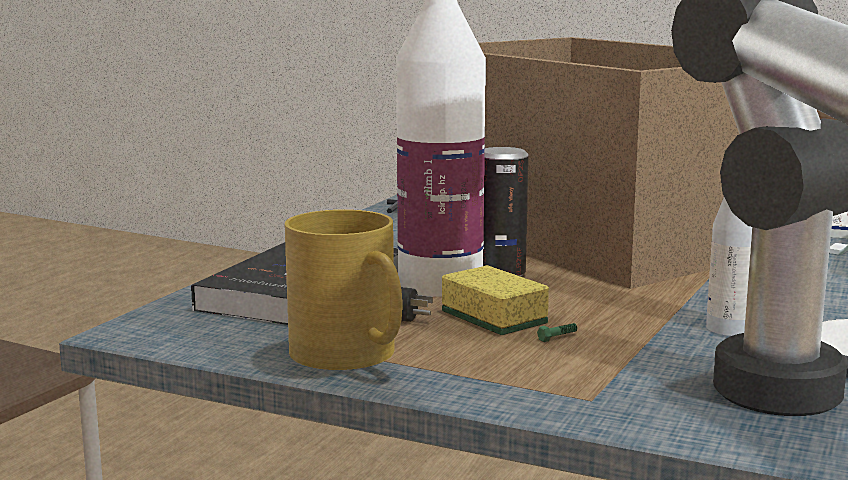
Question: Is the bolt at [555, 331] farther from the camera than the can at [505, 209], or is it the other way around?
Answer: It's the can.

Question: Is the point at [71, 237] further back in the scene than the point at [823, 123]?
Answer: Yes.

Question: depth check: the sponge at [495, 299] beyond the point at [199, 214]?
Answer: No.

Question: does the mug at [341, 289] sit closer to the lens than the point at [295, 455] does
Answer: Yes.

